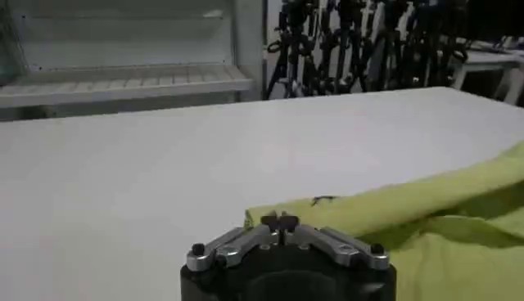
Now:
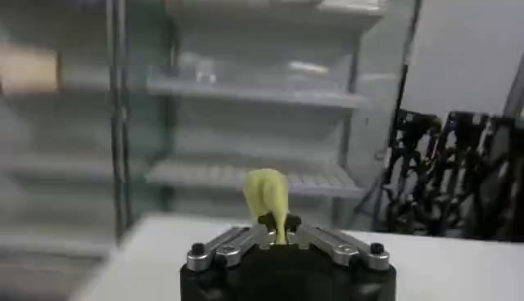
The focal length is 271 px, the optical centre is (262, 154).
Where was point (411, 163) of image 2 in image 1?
[299, 48]
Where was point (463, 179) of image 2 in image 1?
[349, 62]
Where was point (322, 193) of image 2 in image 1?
[209, 90]
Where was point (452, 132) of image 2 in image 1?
[335, 12]
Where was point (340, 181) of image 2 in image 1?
[231, 76]
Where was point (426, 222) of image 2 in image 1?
hidden
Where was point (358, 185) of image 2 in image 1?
[247, 77]
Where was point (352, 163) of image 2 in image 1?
[241, 57]
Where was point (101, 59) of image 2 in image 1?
out of view
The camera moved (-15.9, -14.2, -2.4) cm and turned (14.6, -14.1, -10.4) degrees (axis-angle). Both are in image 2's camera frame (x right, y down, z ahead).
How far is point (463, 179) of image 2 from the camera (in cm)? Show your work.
Same point in image 1: (349, 62)
Lens distortion: small
With the camera's turn undone = (349, 62) rotated by (-14.6, 14.1, 10.4) degrees = (435, 152)
Parallax in x = 435 - 463 = -28 px
Pixels from centre = 435 - 262 = 173 px
Depth = (focal length * move right - pixels from centre * move ahead) / parallax = (271 * (-15.9) - 173 * (-2.4)) / (-28) = (-4308.9 - (-415.2)) / (-28) = -3893.7 / (-28) = 139.1 cm
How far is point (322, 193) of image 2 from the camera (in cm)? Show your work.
Same point in image 1: (209, 90)
Lens distortion: small
With the camera's turn undone = (209, 90) rotated by (-14.6, 14.1, 10.4) degrees = (283, 158)
Parallax in x = 283 - 322 = -39 px
Pixels from centre = 283 - 262 = 21 px
Depth = (focal length * move right - pixels from centre * move ahead) / parallax = (271 * (-15.9) - 21 * (-2.4)) / (-39) = (-4308.9 - (-50.4)) / (-39) = -4258.5 / (-39) = 109.2 cm
